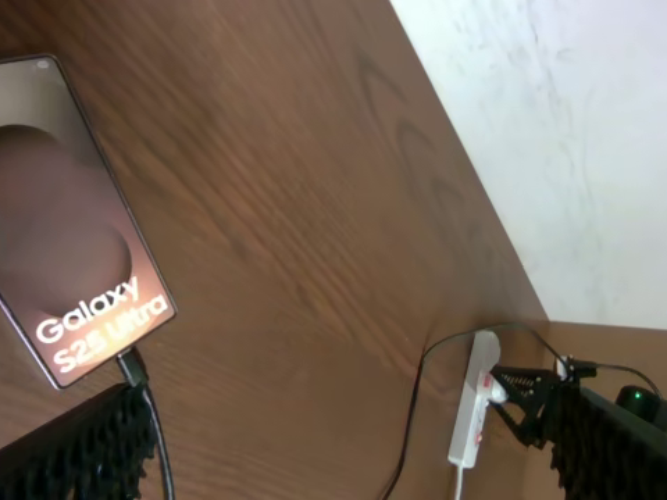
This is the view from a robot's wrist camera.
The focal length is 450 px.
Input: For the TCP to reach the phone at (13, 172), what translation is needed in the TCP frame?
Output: I'd say 6.7 inches to the left, 0.4 inches up and 5.6 inches forward.
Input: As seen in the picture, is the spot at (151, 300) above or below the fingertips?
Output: The spot at (151, 300) appears above the fingertips in the picture.
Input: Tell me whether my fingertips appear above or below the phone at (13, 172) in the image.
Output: In the image, the fingertips are below the phone at (13, 172).
